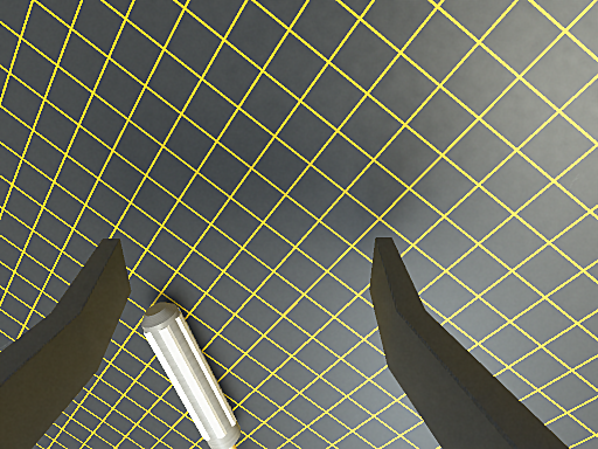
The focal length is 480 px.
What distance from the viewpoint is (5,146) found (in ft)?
0.565

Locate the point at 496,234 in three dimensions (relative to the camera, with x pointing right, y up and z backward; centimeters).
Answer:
(5.8, -0.3, -14.2)

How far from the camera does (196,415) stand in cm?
19.2

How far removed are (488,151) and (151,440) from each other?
0.203m

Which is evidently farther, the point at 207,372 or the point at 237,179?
the point at 207,372

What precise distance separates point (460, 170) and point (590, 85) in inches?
1.44

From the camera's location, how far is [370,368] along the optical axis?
17.8cm

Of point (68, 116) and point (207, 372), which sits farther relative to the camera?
point (207, 372)

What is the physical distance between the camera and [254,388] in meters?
0.199

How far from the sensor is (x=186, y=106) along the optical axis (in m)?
0.148

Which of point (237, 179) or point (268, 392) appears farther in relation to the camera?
point (268, 392)

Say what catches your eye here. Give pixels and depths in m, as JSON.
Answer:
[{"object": "screwdriver", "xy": [190, 374], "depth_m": 0.184}]

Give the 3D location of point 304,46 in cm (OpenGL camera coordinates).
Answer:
(0.1, 4.8, -13.1)

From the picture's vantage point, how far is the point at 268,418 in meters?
0.205

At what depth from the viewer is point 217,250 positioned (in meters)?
0.170

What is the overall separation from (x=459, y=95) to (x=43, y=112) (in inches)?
5.22

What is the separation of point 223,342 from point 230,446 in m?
0.046

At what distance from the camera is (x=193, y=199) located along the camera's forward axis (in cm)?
16.3
